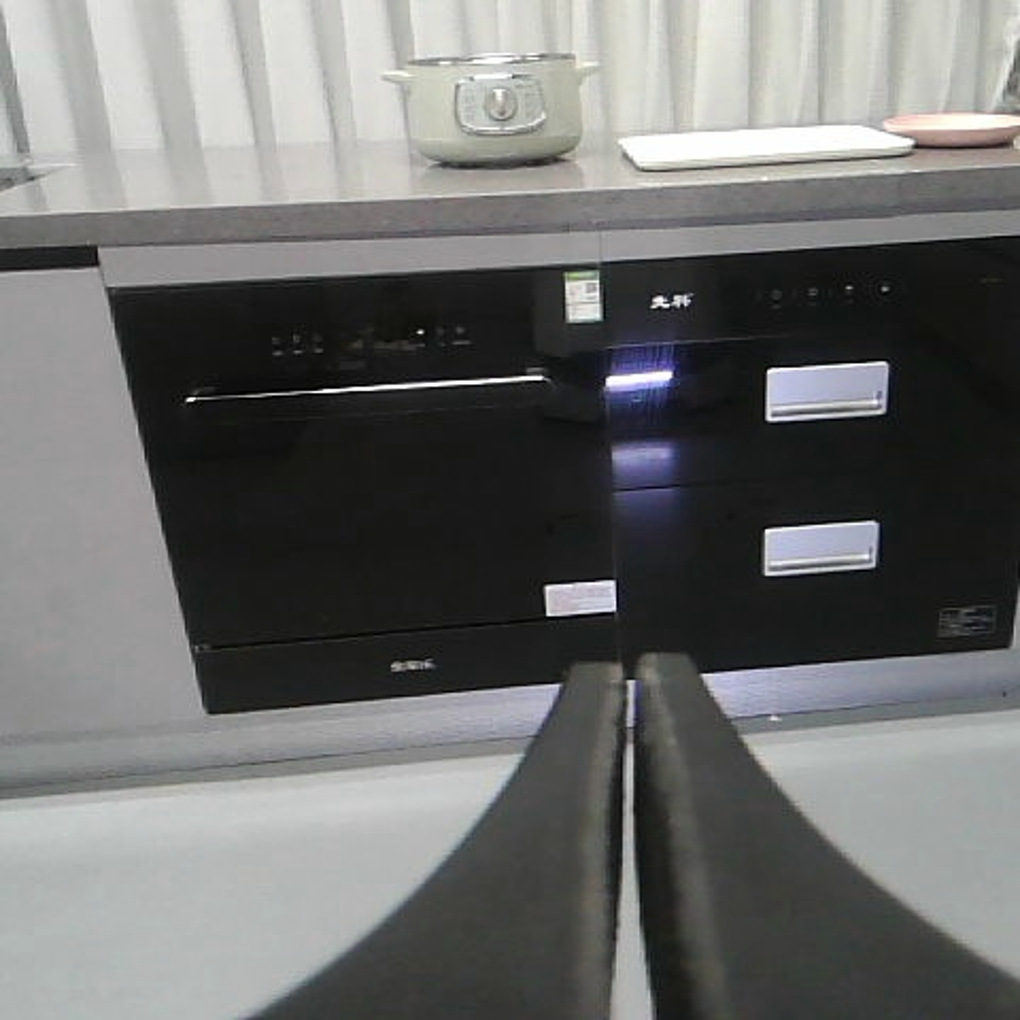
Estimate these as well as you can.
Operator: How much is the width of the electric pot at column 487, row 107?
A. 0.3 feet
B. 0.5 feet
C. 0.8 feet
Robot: B
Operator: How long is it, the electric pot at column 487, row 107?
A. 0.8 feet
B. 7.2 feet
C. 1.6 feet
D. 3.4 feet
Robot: A
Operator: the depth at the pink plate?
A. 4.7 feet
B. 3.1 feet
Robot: A
